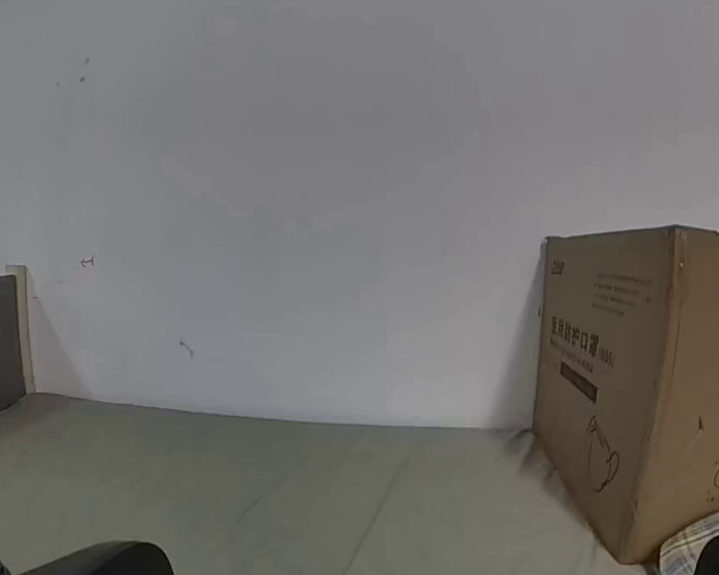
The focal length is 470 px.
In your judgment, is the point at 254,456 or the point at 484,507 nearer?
the point at 484,507

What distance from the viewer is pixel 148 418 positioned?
1121mm

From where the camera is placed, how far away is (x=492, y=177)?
1.11 m

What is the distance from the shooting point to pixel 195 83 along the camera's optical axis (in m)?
1.17

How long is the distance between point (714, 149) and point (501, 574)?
4.007 feet

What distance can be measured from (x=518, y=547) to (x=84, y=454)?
871mm

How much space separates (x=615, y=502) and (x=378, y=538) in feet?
1.21

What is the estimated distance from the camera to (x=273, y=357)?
119.7 cm

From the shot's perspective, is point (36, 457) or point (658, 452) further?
point (36, 457)

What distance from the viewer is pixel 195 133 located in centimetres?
118.1

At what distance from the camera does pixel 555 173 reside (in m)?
1.09

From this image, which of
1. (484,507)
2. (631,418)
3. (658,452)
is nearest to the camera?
(658,452)

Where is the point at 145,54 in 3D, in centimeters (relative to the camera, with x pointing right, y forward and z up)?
(-63.7, 118.3, 66.4)

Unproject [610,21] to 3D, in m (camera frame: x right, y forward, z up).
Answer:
(0.652, 1.030, 0.745)

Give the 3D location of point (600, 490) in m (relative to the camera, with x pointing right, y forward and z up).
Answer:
(0.388, 0.655, -0.337)

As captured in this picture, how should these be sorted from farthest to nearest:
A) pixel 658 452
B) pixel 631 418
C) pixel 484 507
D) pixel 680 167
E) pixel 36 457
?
pixel 680 167 > pixel 36 457 > pixel 484 507 > pixel 631 418 > pixel 658 452

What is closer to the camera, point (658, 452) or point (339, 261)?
point (658, 452)

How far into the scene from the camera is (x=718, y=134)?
3.331ft

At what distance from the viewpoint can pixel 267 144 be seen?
1.16m

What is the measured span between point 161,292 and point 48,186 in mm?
527

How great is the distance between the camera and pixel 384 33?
110.8 centimetres

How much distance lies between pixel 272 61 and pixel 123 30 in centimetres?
52.0

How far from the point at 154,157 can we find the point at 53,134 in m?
0.41
